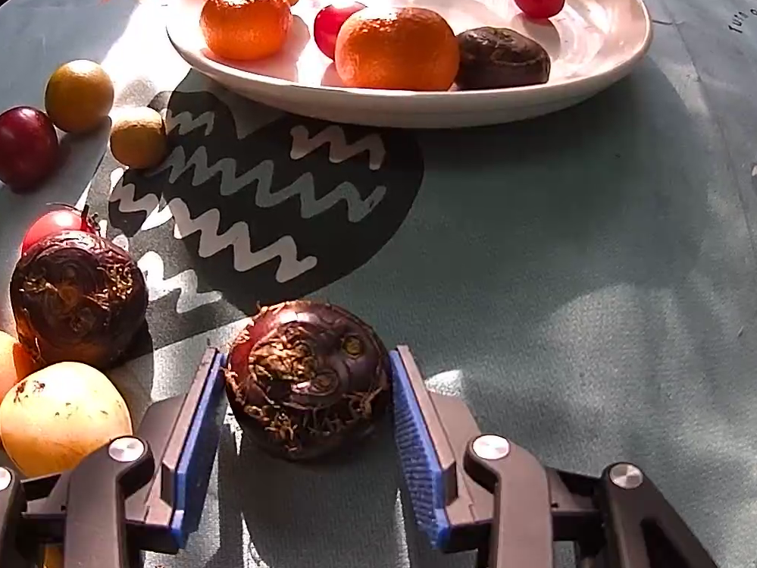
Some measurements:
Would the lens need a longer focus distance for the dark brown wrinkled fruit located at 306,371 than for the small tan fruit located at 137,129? no
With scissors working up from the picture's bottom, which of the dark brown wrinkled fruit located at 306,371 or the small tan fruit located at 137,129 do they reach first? the dark brown wrinkled fruit
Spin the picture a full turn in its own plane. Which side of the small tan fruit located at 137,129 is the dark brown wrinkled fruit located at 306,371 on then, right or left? right
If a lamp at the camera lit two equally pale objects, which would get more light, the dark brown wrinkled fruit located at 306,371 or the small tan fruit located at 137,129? the dark brown wrinkled fruit
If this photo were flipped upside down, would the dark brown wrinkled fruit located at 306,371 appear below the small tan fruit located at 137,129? no
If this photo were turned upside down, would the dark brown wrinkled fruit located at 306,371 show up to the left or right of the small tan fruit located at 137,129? left
